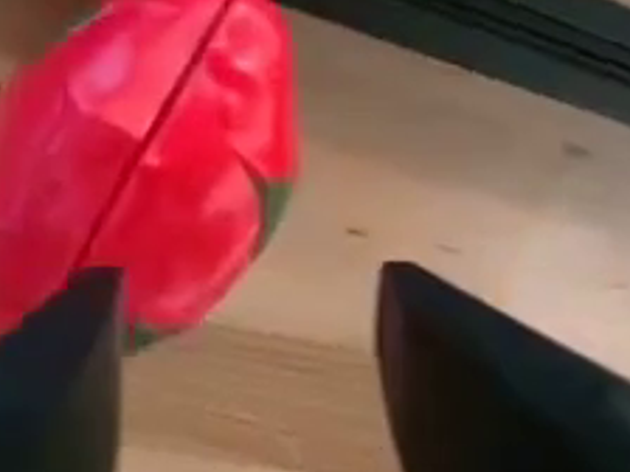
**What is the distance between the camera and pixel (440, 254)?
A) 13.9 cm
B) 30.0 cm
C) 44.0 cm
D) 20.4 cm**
D) 20.4 cm

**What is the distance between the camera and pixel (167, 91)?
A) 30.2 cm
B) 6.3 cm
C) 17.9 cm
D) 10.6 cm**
D) 10.6 cm

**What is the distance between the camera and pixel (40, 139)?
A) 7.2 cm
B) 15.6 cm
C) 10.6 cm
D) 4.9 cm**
C) 10.6 cm

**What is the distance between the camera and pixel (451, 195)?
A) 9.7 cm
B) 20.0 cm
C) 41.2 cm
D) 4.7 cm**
B) 20.0 cm

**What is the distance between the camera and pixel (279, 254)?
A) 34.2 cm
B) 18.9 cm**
B) 18.9 cm

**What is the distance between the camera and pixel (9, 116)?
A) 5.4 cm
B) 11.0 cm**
B) 11.0 cm

